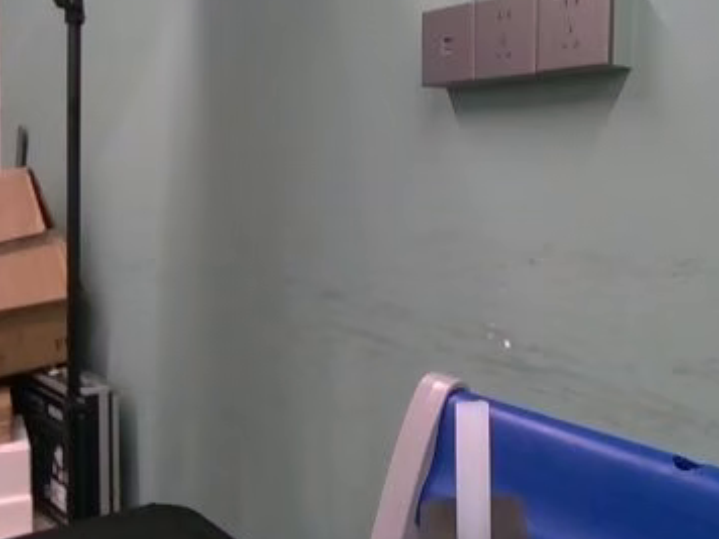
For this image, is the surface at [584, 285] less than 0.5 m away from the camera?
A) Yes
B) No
B
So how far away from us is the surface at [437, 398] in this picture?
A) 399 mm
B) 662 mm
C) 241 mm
A
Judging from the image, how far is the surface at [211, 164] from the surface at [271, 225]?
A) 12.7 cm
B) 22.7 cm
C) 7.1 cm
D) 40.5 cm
B
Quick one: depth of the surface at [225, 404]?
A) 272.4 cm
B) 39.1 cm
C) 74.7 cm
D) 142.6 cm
D
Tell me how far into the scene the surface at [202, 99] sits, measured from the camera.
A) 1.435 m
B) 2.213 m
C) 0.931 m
A
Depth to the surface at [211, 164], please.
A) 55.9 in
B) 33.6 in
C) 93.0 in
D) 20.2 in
A
